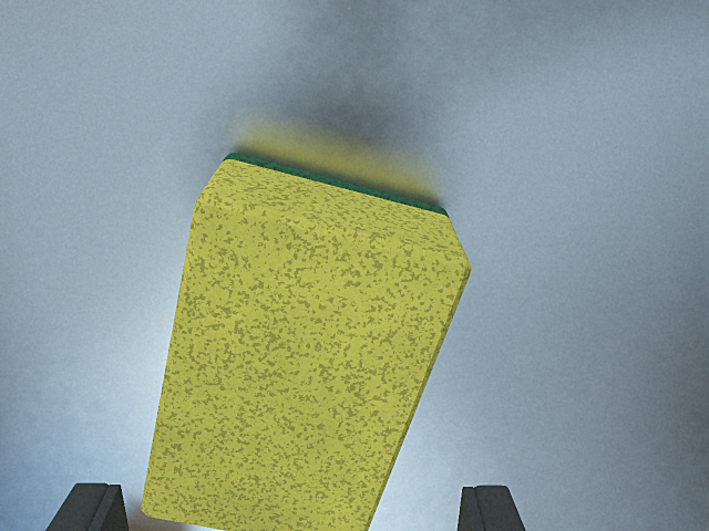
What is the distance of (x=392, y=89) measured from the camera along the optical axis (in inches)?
6.65

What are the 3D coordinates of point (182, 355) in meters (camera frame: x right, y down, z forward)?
(-0.045, 0.023, 0.157)

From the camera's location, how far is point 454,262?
148 mm

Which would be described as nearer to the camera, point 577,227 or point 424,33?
point 424,33

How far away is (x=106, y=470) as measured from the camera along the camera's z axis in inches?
8.89

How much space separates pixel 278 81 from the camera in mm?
167

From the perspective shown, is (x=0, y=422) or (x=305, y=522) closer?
(x=305, y=522)

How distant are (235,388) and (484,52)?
113 mm

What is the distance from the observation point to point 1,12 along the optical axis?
0.16 metres

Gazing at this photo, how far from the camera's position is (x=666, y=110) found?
0.566 feet

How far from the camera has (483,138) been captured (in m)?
0.17

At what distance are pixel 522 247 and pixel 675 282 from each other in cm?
5.3

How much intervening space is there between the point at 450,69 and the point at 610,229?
7.2 centimetres

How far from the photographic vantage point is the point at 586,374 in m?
0.21

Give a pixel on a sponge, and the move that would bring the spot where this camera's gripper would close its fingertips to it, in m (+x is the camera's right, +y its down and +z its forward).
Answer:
(297, 350), offset (-0.002, -0.029, 0.028)

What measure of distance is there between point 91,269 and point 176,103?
6.1cm

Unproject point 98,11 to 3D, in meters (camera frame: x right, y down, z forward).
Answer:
(-0.067, -0.067, 0.159)

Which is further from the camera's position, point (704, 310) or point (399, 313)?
point (704, 310)
